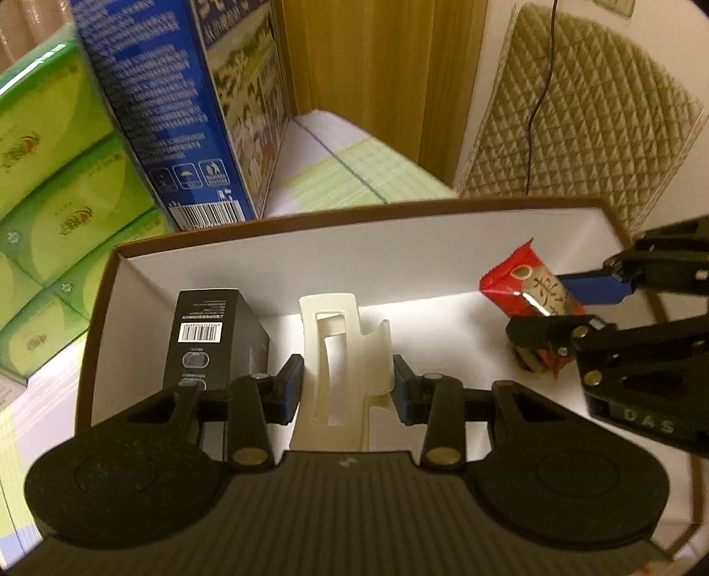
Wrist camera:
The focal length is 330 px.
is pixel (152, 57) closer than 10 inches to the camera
yes
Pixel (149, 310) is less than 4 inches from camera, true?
no
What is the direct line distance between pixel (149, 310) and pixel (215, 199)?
about 4.7 inches
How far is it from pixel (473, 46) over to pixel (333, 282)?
about 26.7 inches
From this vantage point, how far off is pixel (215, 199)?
about 10.8 inches
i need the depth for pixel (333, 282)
about 9.0 inches
